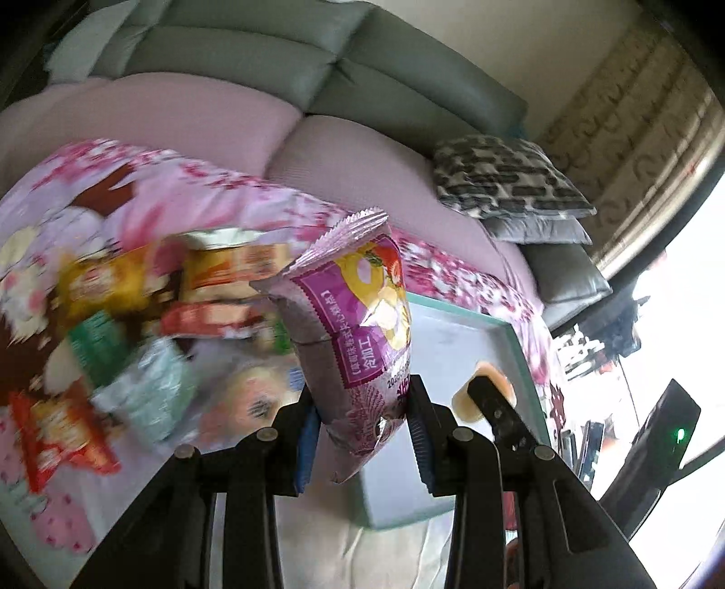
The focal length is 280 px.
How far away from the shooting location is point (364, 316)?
3.13 inches

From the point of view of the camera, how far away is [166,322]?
149 millimetres

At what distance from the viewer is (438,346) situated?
1.057 ft

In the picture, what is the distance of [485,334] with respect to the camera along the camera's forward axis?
1.280ft

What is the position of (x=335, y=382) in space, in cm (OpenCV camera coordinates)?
(-0.8, 2.2, 8.4)

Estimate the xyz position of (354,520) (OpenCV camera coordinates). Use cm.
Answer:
(-0.5, 16.1, 17.2)

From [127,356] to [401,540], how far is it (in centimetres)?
25.7

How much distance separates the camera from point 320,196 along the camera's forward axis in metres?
0.41

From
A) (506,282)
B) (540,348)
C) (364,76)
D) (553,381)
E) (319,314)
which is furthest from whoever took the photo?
(364,76)

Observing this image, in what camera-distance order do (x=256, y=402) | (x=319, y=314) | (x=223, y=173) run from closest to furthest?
(x=319, y=314), (x=256, y=402), (x=223, y=173)

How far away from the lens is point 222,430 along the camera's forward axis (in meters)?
0.14

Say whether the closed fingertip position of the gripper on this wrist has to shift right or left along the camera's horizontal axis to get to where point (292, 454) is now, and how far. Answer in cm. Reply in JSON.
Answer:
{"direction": "left", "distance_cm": 2.0}

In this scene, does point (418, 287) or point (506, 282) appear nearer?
point (418, 287)

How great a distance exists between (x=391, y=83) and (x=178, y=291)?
3.056ft

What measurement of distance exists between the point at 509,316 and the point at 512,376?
14.9 centimetres

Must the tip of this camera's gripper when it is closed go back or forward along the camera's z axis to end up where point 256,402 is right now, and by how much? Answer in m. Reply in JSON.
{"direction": "forward", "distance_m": 0.027}

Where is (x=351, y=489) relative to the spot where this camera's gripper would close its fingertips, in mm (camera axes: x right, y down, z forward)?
(-7, 100, 51)

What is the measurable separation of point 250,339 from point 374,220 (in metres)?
0.16

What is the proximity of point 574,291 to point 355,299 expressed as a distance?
83.9 centimetres

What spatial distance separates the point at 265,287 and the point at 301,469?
52 millimetres

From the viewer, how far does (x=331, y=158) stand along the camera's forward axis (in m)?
0.48

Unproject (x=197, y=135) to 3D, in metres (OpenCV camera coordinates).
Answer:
(-0.285, -0.306, 0.350)

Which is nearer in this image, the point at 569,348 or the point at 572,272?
the point at 572,272

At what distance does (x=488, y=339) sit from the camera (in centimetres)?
38.8

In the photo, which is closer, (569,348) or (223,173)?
(223,173)

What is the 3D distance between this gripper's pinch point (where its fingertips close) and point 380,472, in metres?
0.12

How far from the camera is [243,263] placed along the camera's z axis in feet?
0.72
